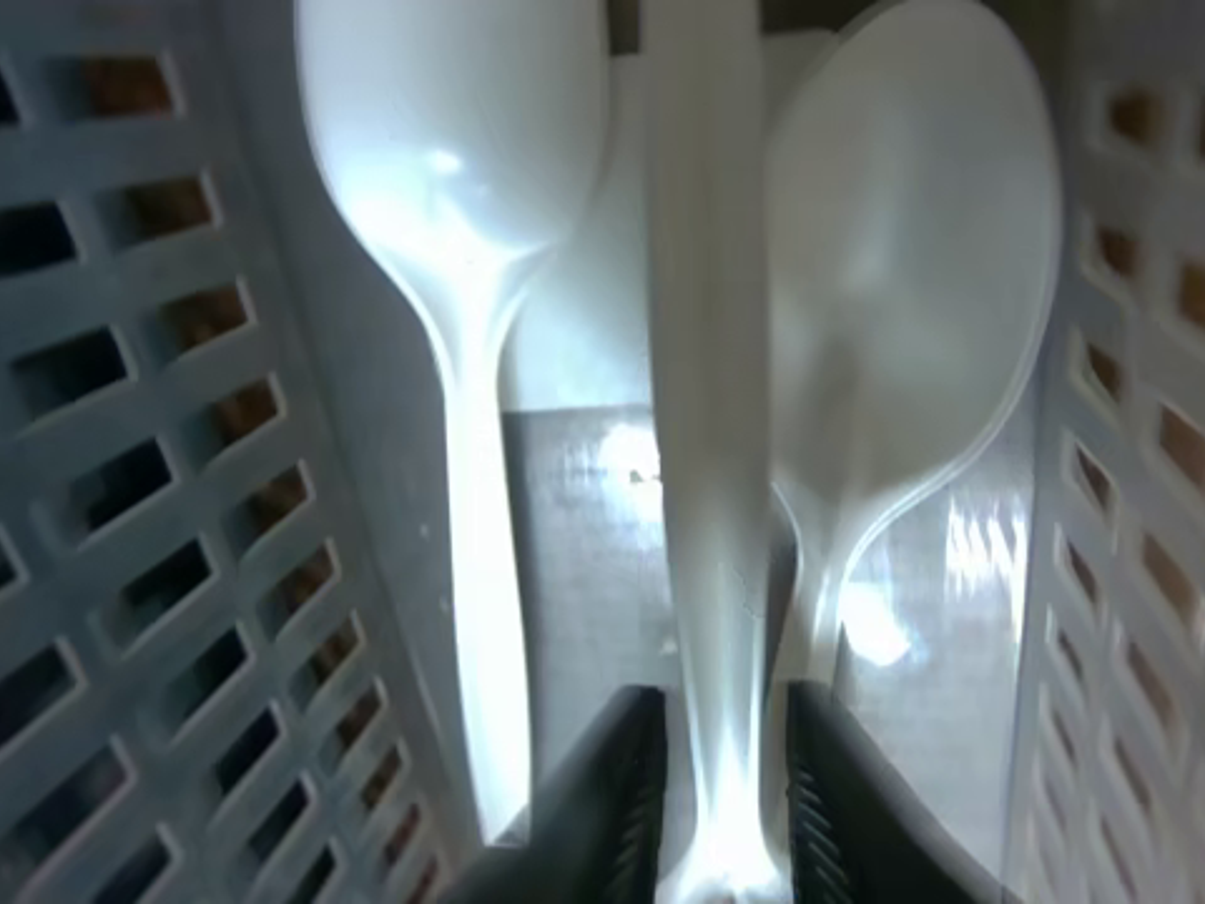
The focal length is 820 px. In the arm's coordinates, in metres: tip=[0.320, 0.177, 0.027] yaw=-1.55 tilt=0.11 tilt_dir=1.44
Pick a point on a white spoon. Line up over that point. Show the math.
White spoon: at (453, 86)
Going straight down, the gripper lands at: (713, 719)
Offset right in the image ~ -0.036 m
Offset up in the image ~ 0.071 m
Image right, in the arm's axes = (cos(yaw), sin(yaw)) = (cos(-1.55), sin(-1.55)) = (0.021, -1.000)
Image up, in the arm's axes = (-sin(yaw), cos(yaw)) = (1.000, 0.021)
Move = offset right * image right + offset up * image up = -0.036 * (0.021, -1.000) + 0.071 * (1.000, 0.021) = (0.070, 0.037) m
Goal = tip + move = (0.320, 0.177) + (0.070, 0.037) = (0.390, 0.214) m
Length of the move = sqrt(0.070**2 + 0.037**2) = 0.079 m
Already lined up (within 0.02 m)? 0.079 >= 0.02, so no
